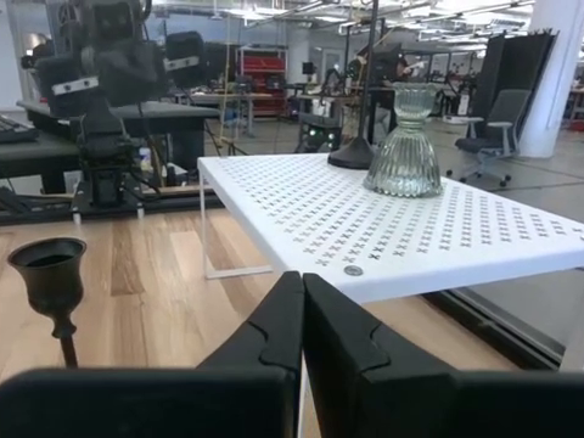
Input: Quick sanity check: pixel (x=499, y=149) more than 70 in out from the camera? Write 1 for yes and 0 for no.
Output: 1
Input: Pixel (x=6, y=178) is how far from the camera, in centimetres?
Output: 85.4
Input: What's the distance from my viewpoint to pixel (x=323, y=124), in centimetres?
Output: 373.5
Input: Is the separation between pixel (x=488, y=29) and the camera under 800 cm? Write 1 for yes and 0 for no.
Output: 1
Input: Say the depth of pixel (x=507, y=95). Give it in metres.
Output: 3.946
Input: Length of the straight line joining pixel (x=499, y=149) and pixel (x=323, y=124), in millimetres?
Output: 1770
